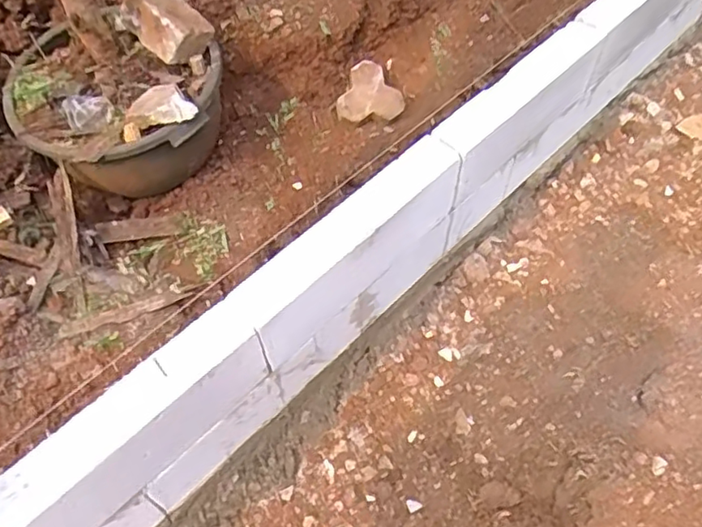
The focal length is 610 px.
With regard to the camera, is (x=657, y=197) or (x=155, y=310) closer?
(x=155, y=310)

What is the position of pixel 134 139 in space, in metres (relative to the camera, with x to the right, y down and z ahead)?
(-0.504, -0.287, 1.413)

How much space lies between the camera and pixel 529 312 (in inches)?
63.67

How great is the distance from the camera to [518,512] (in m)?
1.303

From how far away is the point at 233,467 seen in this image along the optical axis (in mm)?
1380

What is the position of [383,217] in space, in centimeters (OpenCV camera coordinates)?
(6.8, -9.4, 125.0)

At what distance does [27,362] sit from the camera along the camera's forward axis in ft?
4.487

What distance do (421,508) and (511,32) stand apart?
154.4 cm

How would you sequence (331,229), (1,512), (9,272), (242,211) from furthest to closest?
(242,211) → (9,272) → (331,229) → (1,512)

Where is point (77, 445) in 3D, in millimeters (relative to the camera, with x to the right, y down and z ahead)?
(-448, 298, 995)

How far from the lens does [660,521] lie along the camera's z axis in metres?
1.126

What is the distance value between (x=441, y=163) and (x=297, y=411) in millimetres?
684

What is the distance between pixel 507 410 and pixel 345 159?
2.761 ft

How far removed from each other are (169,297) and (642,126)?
5.197ft

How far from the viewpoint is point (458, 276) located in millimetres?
1703

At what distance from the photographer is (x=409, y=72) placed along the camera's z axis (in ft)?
6.266

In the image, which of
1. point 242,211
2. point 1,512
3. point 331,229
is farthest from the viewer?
point 242,211

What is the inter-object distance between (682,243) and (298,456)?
1.169 metres

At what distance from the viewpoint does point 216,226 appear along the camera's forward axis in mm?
1621

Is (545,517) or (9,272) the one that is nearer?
(545,517)

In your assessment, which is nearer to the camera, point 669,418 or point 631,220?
point 669,418

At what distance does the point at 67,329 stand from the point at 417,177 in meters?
0.886

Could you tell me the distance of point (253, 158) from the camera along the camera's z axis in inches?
67.29
